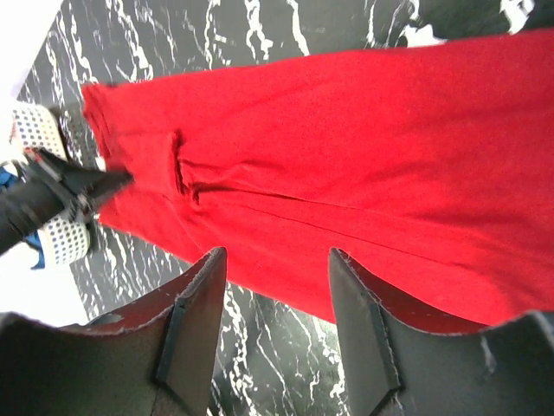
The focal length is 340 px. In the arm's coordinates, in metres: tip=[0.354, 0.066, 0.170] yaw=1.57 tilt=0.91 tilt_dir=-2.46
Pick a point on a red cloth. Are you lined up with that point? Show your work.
Red cloth: pixel (402, 158)
Spot straight below the gripper: (397, 204)
Offset right in the picture ≈ 0.002 m
Offset up in the picture ≈ 0.036 m
Picture right, in the arm's axes = (cos(yaw), sin(yaw)) = (cos(1.57), sin(1.57)) = (0.001, 1.000)
Picture up, in the arm's axes = (-sin(yaw), cos(yaw)) = (-1.000, 0.001)
Move = offset right × picture right + offset up × picture up = 0.002 × (0.001, 1.000) + 0.036 × (-1.000, 0.001) = (-0.036, 0.002) m
New position = tip + move = (0.354, 0.066) + (-0.036, 0.002) = (0.318, 0.068) m
Length of the move = √((-0.036)² + 0.002²) = 0.036 m
Lined up (within 0.02 m)? 0.036 ≥ 0.02, so no
